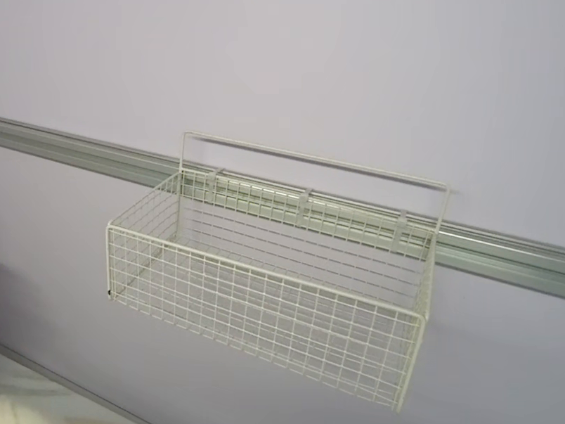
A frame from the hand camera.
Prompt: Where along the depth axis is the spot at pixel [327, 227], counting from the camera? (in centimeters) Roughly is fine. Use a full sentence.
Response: The estimated depth of the spot at pixel [327, 227] from the camera is 52 cm.

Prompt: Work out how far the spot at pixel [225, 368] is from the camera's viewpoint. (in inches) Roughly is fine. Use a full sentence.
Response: The spot at pixel [225, 368] has a depth from the camera of 25 in.

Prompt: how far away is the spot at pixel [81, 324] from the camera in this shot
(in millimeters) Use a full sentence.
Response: Relative to the camera, the spot at pixel [81, 324] sits at a depth of 696 mm.

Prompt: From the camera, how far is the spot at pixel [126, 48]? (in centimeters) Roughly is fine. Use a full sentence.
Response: Measured from the camera, the spot at pixel [126, 48] is 53 cm away.

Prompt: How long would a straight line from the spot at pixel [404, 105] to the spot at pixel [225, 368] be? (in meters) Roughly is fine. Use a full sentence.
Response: A straight line from the spot at pixel [404, 105] to the spot at pixel [225, 368] would be 0.38 m long.

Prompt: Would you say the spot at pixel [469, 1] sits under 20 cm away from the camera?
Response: no

